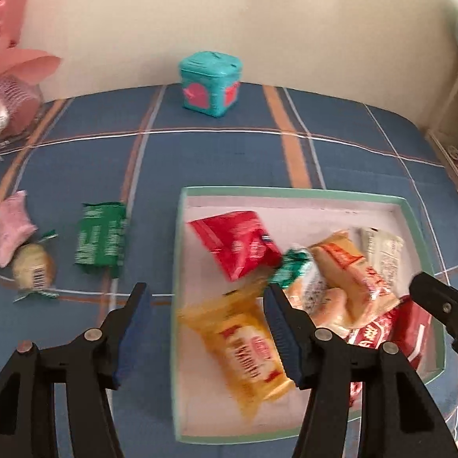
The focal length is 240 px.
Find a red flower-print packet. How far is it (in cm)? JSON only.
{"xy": [236, 237], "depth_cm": 18.3}
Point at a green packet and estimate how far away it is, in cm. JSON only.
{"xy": [103, 223], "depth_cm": 22.7}
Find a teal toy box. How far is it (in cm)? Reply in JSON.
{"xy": [210, 75], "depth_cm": 28.6}
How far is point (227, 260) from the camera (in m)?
0.180
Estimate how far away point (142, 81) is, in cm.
40.2
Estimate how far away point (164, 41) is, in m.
0.338
